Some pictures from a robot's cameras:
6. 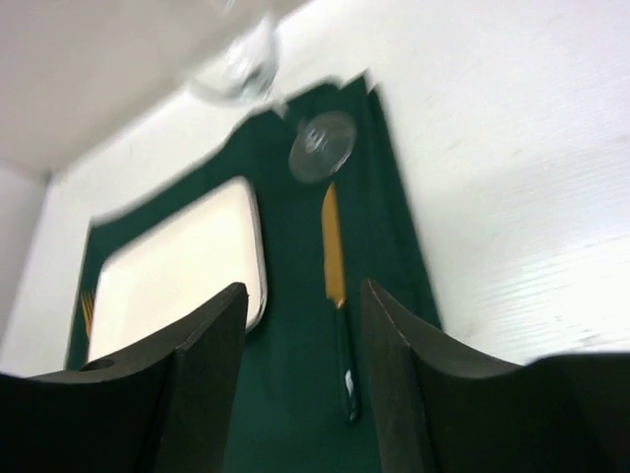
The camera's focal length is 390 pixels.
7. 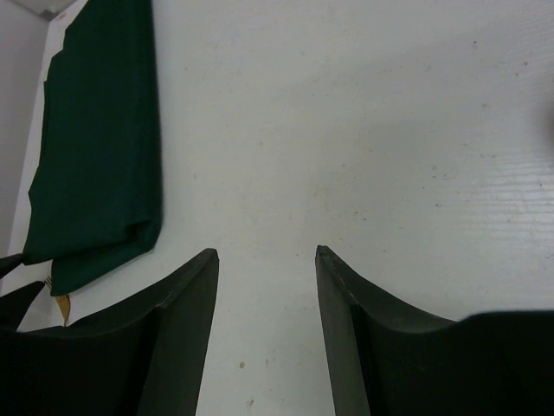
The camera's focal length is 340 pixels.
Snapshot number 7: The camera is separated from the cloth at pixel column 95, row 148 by 39.8 cm.
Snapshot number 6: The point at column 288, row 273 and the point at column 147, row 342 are 26.0 cm apart.
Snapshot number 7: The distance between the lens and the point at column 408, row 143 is 21.7 cm.
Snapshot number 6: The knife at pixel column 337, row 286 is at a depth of 31.5 cm.
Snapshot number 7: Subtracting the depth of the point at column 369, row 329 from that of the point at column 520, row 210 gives 11.5 cm.
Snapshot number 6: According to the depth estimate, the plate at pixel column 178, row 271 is 42.9 cm from the camera.
